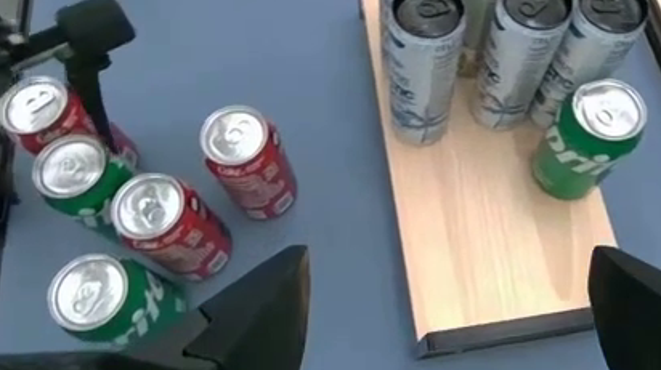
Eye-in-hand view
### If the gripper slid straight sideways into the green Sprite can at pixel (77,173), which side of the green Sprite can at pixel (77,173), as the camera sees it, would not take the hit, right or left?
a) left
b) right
a

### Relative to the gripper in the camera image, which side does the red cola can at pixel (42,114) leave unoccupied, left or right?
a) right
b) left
a

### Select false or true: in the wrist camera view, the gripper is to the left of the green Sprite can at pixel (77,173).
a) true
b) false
b

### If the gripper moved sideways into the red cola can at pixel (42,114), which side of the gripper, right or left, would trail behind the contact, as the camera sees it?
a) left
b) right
b

